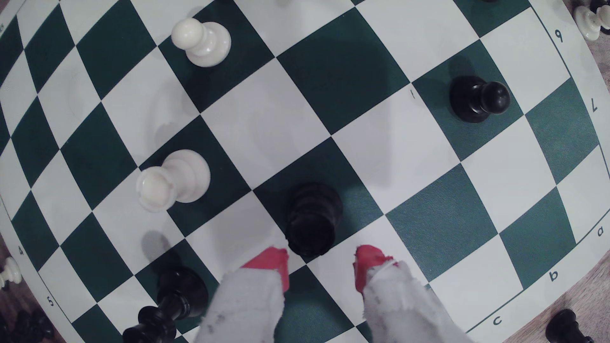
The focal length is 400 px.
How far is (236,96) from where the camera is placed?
143 millimetres

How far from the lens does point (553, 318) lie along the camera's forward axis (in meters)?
0.157

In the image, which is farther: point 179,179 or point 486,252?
point 486,252

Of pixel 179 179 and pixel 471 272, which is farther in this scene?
pixel 471 272

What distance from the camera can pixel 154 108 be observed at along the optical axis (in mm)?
144

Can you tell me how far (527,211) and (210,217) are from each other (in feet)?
0.435

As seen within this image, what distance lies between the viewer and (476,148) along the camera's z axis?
143 millimetres

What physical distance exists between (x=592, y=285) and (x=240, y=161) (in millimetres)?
192

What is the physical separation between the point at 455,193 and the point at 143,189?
11.4 cm

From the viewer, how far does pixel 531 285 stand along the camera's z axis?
0.153 metres

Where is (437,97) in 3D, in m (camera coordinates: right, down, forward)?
(0.044, -0.031, 0.141)

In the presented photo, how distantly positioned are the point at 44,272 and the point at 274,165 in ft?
0.499

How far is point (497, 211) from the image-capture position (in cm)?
14.7

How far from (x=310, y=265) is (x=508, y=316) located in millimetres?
98

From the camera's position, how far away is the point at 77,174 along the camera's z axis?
150 mm

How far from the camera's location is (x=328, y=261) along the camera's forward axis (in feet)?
0.500

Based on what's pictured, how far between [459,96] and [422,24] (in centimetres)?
3.2

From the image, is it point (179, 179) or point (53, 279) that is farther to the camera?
point (53, 279)

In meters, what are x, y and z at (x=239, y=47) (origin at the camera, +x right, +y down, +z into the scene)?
(-0.031, -0.050, 0.140)

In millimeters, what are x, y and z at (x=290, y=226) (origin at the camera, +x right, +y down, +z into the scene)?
(-9, 14, 116)

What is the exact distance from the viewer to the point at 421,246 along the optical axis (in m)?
0.150
